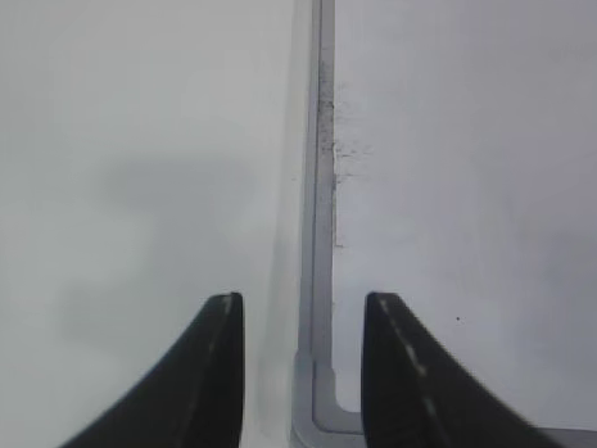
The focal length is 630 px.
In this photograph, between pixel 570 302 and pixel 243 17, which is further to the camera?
pixel 243 17

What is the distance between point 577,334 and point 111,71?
338 mm

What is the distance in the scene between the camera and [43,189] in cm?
38.1

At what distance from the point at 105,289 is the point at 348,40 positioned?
0.251 meters

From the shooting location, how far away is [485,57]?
451 mm

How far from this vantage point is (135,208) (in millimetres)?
374

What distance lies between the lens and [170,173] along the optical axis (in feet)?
1.278

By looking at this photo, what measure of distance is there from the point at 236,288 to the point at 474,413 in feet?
0.889

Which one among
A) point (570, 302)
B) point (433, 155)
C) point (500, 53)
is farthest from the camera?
point (500, 53)

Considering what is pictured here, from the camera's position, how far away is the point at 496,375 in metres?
0.320

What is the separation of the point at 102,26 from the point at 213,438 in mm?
441

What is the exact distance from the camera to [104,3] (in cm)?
48.4

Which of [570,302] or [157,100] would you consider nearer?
[570,302]

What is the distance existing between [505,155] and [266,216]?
15.6 cm

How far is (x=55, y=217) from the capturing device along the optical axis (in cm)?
37.0

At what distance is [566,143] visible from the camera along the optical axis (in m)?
0.405

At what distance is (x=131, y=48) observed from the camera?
45.5 cm

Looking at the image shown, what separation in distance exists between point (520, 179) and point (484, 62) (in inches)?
4.19

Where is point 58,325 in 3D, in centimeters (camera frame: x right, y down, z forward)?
(-12.4, 5.2, 33.2)

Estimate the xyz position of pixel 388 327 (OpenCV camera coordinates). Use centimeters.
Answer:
(1.4, 1.6, 10.2)

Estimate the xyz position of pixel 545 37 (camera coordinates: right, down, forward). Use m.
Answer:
(0.183, -0.138, 0.464)

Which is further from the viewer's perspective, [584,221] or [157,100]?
[157,100]

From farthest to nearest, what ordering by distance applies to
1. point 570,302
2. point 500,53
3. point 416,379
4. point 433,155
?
point 500,53 → point 433,155 → point 570,302 → point 416,379
